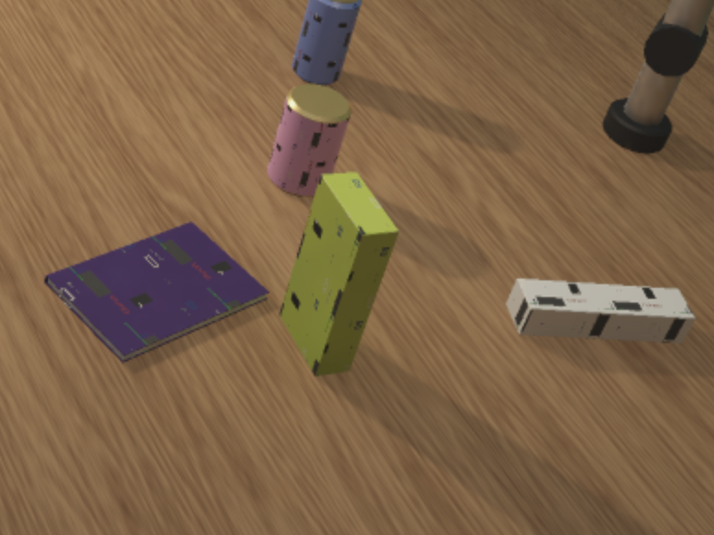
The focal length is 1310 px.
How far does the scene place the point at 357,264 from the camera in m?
1.178

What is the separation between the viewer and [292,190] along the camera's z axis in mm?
1474

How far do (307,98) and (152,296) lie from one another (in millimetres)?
307

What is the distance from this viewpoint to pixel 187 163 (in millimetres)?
1477

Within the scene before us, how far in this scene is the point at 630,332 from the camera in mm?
1427

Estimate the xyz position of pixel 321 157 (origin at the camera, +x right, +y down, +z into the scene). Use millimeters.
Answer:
(-39, -122, 1449)

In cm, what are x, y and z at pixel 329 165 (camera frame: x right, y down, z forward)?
(-3.1, -11.5, 146.6)

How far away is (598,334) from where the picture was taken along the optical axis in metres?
1.419

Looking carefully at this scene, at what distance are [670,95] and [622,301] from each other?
41.9cm

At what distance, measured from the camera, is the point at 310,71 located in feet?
5.457

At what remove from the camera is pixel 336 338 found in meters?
1.237

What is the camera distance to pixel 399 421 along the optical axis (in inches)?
49.06

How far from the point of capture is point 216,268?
1.332 meters

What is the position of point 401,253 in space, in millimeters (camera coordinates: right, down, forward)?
(49, -15, 1450)
